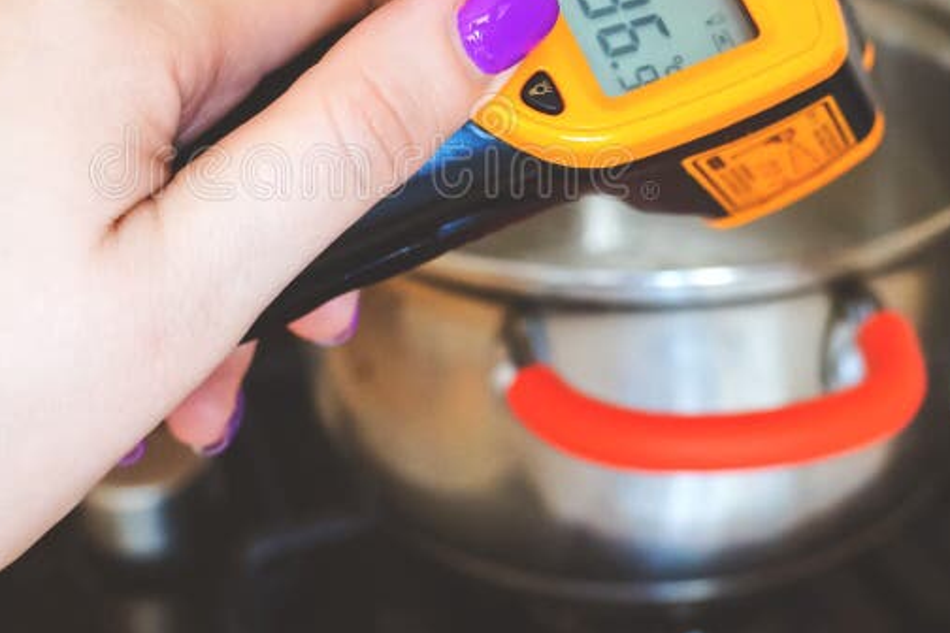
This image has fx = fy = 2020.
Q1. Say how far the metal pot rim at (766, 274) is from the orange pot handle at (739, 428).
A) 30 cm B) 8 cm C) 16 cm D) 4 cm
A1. D)

